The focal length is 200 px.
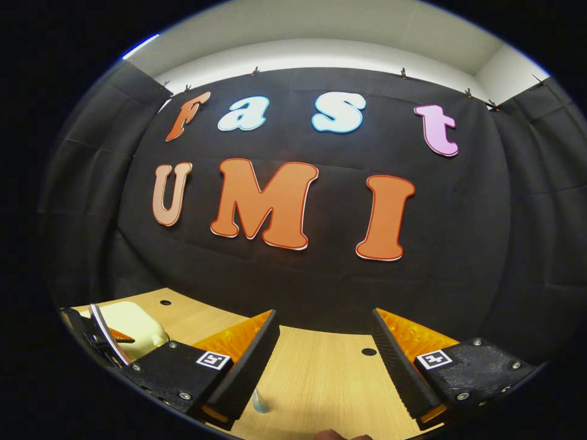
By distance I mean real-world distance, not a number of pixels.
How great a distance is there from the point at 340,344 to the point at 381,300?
235mm

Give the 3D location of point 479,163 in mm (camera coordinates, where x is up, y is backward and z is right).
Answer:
(264, -467, 697)

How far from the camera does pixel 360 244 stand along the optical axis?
1.915ft

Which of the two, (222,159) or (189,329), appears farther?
(222,159)

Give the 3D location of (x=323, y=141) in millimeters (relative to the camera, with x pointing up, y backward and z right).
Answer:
(308, -624, 93)

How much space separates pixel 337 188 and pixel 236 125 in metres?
0.528

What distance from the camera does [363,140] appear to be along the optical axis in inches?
23.17

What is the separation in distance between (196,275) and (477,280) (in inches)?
44.53

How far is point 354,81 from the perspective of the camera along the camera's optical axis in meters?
0.604

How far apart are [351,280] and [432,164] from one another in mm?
534

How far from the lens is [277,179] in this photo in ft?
2.111

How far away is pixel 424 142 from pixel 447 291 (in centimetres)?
62.5

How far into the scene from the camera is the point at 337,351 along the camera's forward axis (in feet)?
1.652

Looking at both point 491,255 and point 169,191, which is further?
point 169,191

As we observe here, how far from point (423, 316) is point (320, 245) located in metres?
0.508

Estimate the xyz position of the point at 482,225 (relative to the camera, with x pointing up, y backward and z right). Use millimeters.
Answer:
(-18, -469, 679)

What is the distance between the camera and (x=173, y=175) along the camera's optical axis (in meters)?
0.754

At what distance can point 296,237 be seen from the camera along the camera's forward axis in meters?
0.625

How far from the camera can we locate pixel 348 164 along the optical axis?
59.8 cm

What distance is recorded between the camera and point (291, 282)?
63.8cm
